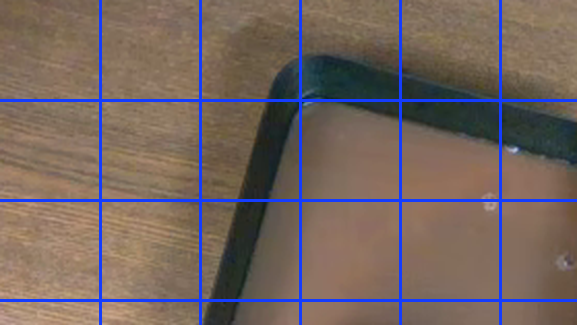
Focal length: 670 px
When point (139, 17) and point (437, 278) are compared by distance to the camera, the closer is point (437, 278).
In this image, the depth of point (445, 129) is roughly 13.7 inches.
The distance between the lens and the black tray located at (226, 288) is 12.4 inches.
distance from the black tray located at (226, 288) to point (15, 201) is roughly 4.8 inches
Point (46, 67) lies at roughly 14.9 inches from the camera.
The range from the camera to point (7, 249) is 13.8 inches.
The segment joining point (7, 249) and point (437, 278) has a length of 8.5 inches.
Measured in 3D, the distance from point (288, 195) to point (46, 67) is 5.7 inches.
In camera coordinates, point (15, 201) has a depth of 14.1 inches.
